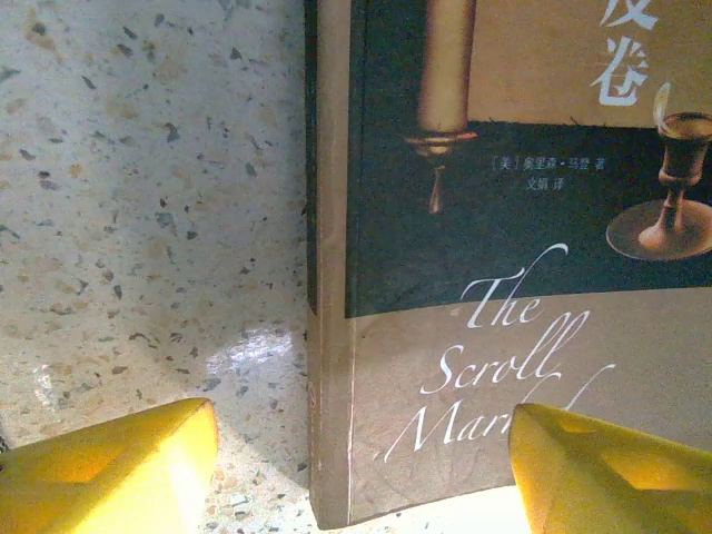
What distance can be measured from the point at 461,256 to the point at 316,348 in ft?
0.135

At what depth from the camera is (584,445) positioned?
7.0 cm

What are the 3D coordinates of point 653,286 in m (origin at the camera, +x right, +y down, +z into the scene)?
(0.086, 0.006, 0.123)

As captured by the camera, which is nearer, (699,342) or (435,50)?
(435,50)

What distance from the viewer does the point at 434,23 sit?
8.5cm

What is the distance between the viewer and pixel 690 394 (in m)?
0.142

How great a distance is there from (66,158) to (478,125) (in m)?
0.084

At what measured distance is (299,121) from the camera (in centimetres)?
9.5

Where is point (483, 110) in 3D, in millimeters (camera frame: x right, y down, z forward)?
(28, -34, 95)

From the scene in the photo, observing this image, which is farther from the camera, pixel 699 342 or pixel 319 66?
pixel 699 342

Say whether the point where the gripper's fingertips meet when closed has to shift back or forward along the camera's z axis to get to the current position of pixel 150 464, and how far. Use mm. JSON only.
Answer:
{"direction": "back", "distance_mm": 26}

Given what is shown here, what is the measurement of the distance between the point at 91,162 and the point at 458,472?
0.126 metres

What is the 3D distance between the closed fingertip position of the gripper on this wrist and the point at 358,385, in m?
0.014

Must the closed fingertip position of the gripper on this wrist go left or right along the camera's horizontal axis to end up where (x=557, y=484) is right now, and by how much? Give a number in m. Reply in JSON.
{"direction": "right", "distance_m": 0.033}

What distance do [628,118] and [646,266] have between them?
0.138 ft

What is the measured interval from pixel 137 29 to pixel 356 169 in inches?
1.89

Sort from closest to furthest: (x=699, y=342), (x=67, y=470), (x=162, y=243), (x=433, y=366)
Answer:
(x=67, y=470) → (x=162, y=243) → (x=433, y=366) → (x=699, y=342)

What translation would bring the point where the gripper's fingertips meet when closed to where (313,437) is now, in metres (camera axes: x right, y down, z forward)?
(-0.013, 0.012, 0.022)

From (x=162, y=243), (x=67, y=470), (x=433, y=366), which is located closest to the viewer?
(x=67, y=470)

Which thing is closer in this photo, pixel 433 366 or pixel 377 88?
pixel 377 88

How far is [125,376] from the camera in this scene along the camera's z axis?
0.317 feet

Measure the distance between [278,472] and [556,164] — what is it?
0.110 m

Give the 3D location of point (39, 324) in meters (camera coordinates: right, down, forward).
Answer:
(-0.064, 0.012, 0.087)

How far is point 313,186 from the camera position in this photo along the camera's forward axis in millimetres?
94

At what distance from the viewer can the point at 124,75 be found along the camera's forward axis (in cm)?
8.0

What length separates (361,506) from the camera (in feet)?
0.404

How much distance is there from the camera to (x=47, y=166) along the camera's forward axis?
80 mm
